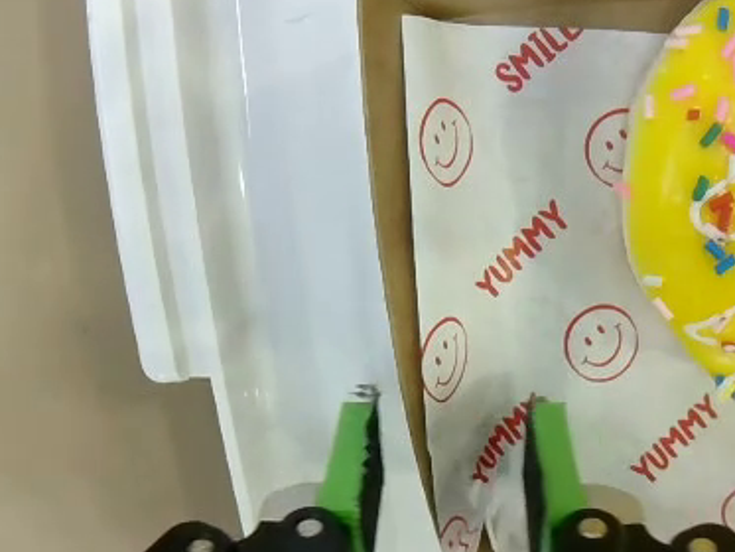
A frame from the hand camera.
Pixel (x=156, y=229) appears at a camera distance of 6 inches.
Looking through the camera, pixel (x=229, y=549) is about 4 inches away.
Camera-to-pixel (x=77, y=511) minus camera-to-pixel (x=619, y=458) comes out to 2 inches.
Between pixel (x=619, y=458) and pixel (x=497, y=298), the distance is 2 inches.
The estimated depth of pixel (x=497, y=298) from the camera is 6 inches.
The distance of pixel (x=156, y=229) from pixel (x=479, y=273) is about 3 inches.
